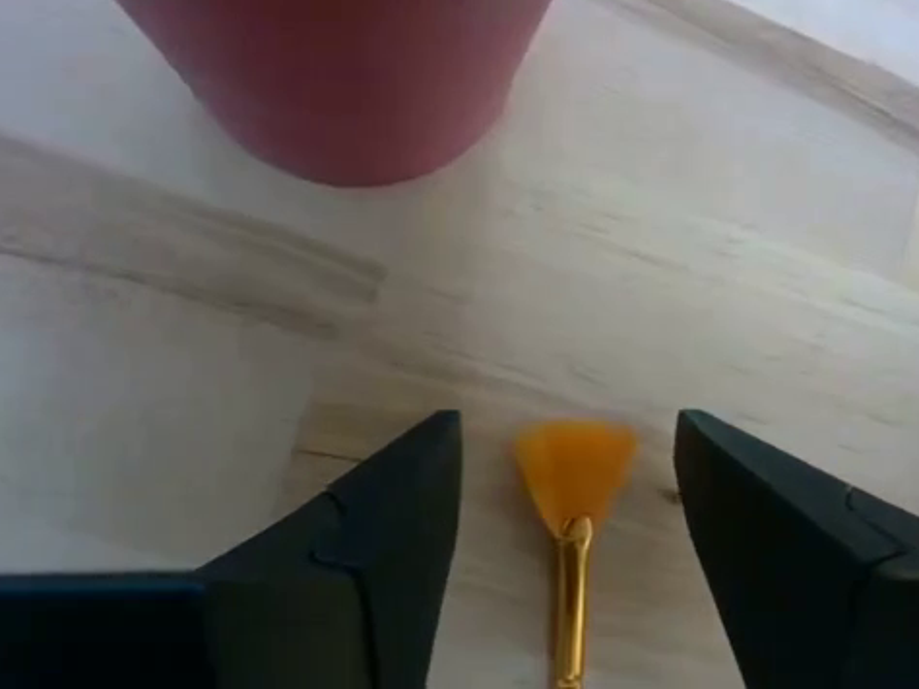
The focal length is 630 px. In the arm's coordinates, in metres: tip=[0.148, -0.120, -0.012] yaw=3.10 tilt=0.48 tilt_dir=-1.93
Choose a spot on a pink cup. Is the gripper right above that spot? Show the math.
Pink cup: at (336, 88)
Spot straight below the gripper: (584, 440)
Offset right in the image ≈ -0.038 m
Offset up in the image ≈ 0.042 m
Image right, in the arm's axes = (cos(yaw), sin(yaw)) = (cos(3.10), sin(3.10)) = (-0.999, 0.042)
Image up, in the arm's axes = (-sin(yaw), cos(yaw)) = (-0.042, -0.999)
Move = offset right * image right + offset up * image up = -0.038 * (-0.999, 0.042) + 0.042 * (-0.042, -0.999) = (0.036, -0.044) m
New position = tip + move = (0.148, -0.120) + (0.036, -0.044) = (0.184, -0.164) m
Distance to move = sqrt(0.036^2 + (-0.044)^2) = 0.057 m
Lined up (within 0.02 m)? 0.057 >= 0.02, so no
